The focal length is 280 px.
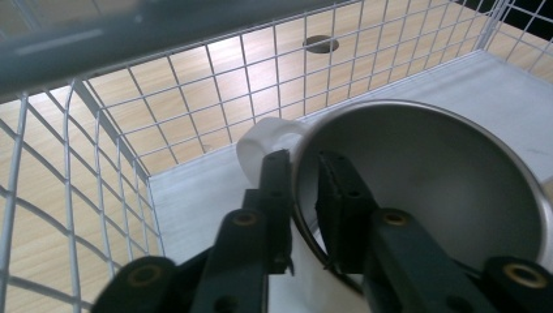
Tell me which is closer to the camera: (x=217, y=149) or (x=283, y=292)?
(x=283, y=292)

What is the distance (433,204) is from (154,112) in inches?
10.97

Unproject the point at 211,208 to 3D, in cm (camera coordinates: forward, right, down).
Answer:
(21.5, -4.9, 3.9)

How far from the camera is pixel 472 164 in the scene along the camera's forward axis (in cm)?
13.6

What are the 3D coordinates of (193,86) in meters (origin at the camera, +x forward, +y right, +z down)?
(0.333, -0.098, -0.083)

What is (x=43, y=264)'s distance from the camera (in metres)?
0.209

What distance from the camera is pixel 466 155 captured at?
0.455 feet

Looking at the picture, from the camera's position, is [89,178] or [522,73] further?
[522,73]

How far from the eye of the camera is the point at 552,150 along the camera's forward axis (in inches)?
9.08

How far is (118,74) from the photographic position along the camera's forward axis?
36.4cm

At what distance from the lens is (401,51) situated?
1.126 ft

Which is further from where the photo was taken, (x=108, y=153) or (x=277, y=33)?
(x=277, y=33)

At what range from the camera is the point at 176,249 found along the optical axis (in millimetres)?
196

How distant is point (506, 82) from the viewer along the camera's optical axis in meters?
0.288

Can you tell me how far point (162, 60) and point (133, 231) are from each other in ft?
0.816

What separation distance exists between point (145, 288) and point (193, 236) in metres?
0.156

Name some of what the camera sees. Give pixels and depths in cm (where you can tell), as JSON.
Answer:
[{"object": "basket", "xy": [118, 162], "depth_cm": 18.7}, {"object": "cup", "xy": [431, 189], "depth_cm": 16.4}, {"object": "white handle", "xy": [264, 140]}]

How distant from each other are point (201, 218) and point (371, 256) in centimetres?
16.3
